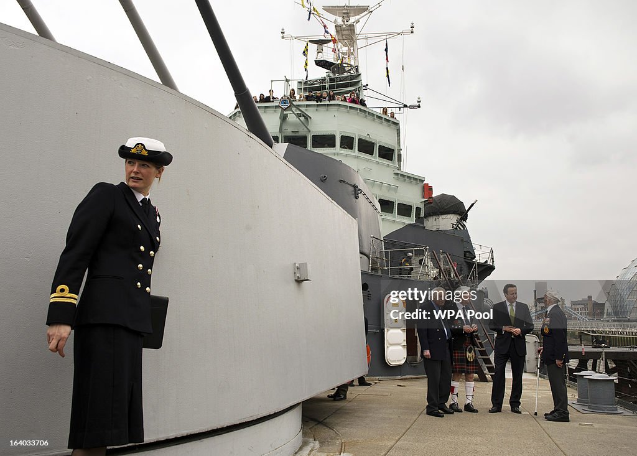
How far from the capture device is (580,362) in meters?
10.4

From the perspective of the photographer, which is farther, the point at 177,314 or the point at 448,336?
the point at 448,336

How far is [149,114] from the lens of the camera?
9.63 feet

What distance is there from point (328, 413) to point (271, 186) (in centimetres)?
328

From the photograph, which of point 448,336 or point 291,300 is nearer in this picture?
point 291,300

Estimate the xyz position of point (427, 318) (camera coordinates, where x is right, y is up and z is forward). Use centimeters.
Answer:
(125, -104, 621)

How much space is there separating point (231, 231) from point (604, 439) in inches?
151

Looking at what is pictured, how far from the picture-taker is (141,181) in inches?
83.3

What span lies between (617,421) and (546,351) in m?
0.98

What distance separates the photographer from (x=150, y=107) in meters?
2.95

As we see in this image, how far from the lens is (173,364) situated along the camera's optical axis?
112 inches

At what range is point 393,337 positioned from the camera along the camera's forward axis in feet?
36.5

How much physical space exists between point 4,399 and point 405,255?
12002 mm

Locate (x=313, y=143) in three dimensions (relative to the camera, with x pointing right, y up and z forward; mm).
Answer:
(-165, 2634, 16812)

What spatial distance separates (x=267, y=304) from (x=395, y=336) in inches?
308

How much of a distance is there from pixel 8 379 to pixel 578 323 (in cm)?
2805

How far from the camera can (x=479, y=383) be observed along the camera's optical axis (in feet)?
33.2

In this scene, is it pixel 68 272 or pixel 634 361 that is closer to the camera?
pixel 68 272

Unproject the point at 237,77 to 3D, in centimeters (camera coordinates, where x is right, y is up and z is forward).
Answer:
(-63, 118, 421)

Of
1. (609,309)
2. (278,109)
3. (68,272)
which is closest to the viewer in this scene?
(68,272)

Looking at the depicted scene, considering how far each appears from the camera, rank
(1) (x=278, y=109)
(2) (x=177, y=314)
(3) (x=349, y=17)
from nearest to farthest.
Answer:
(2) (x=177, y=314) < (1) (x=278, y=109) < (3) (x=349, y=17)

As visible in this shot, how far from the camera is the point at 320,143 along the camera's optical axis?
16.8 m

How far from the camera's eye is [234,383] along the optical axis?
10.8ft
